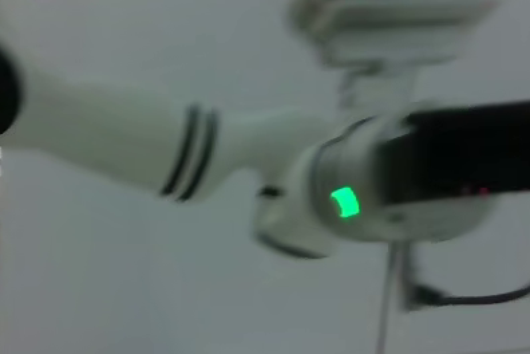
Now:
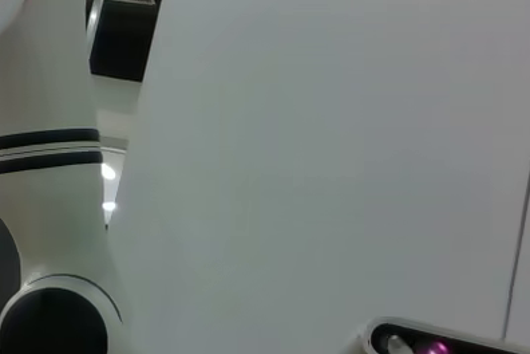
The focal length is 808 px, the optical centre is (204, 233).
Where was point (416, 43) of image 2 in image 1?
out of view
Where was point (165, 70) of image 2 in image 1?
out of view
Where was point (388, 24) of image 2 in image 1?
out of view
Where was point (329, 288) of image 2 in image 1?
[240, 4]
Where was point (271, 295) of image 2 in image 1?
[181, 21]
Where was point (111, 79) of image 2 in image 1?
out of view
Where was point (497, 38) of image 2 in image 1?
out of view
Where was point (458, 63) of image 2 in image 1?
out of view
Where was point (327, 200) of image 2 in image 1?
out of view
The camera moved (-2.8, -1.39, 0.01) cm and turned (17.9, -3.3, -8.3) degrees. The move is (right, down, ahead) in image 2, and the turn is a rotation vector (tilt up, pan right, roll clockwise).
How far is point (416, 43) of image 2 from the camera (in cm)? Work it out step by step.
In image 1: out of view, so can't triangulate
Depth: about 77.1 cm
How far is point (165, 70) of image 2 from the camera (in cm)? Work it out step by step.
In image 1: out of view, so can't triangulate
Depth: about 81.6 cm
